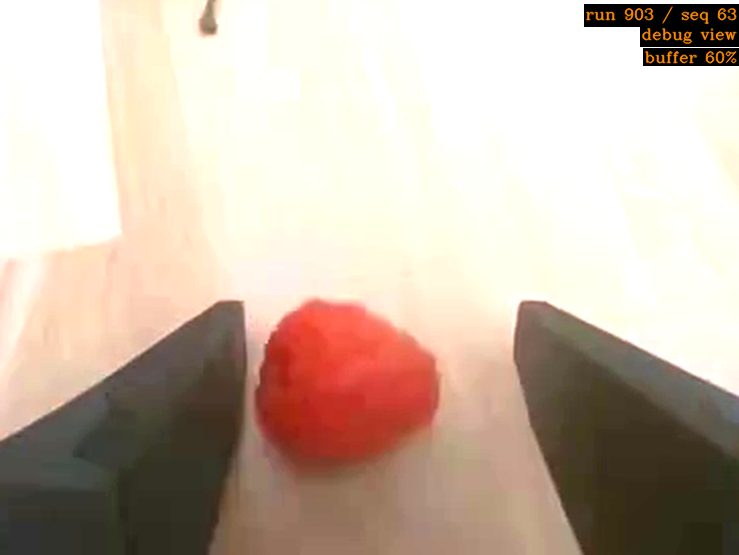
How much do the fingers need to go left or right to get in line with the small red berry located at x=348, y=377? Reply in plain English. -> Best guess: 0.7 centimetres to the left.
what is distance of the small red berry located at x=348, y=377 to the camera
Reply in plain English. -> Roughly 9.7 centimetres from the viewpoint.
